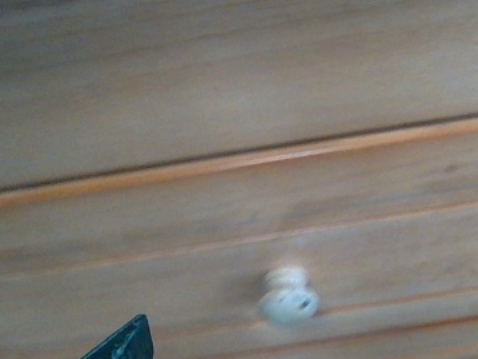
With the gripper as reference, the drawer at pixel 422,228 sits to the right.
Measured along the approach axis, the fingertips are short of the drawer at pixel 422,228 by 4 in.
